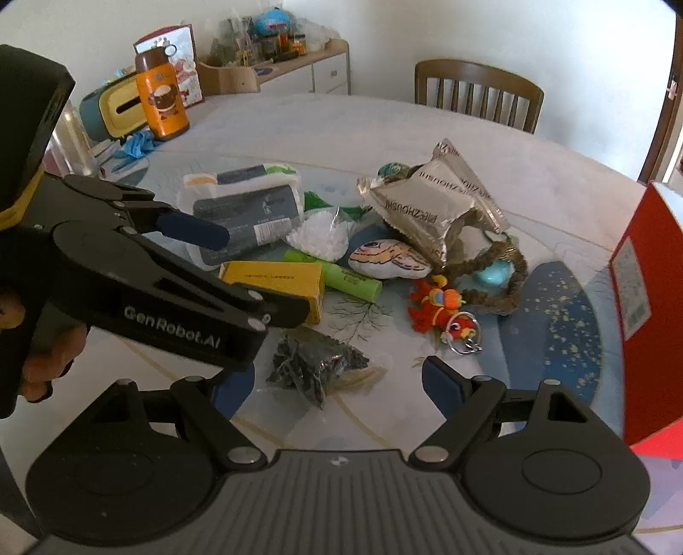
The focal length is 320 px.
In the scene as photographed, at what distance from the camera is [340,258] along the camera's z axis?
264mm

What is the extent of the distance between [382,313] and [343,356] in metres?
0.061

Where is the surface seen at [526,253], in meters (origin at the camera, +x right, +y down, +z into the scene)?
(0.178, -0.029, 0.265)

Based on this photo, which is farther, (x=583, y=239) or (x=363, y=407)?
(x=583, y=239)

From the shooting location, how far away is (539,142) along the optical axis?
43.4 centimetres

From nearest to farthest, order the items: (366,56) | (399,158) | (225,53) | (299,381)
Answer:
(299,381) < (399,158) < (225,53) < (366,56)

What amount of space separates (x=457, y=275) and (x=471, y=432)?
17.4 cm

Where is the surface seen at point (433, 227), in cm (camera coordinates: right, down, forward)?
(6.9, -4.2, 22.3)

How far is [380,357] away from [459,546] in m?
0.175

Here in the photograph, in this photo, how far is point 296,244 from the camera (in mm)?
250

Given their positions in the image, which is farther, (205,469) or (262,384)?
(262,384)

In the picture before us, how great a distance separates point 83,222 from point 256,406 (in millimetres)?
146

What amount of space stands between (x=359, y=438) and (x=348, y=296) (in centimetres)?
10.7

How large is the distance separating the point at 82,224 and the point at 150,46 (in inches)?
30.96

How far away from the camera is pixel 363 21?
913mm

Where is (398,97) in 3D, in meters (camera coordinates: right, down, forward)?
(0.241, -0.754, 1.116)

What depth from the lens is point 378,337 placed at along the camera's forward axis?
0.712 ft

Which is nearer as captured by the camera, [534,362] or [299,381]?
[299,381]

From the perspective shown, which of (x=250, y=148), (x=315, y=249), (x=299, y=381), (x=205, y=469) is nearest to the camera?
(x=205, y=469)

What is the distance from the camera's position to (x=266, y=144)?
0.437 meters

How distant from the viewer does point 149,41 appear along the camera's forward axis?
50.1cm

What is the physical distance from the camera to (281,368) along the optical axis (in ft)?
0.573

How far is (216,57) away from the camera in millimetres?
754
